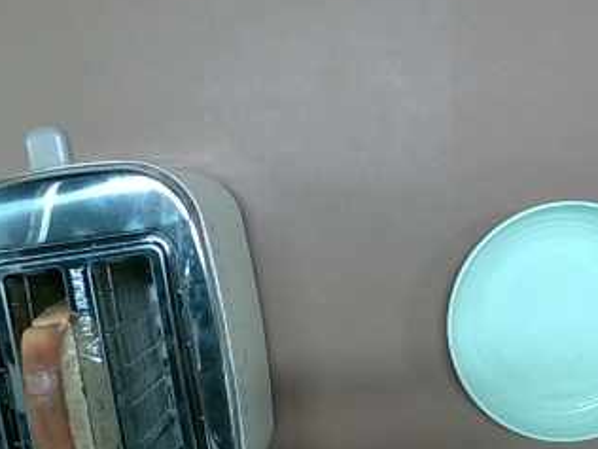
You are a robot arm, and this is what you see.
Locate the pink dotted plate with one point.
Not in this picture.

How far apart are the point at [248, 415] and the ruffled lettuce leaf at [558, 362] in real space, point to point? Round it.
Not visible.

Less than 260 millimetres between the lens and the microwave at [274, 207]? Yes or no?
No microwave visible.

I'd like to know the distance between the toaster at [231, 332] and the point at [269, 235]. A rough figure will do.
~160 millimetres.

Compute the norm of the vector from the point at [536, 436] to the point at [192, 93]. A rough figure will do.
~397 millimetres.

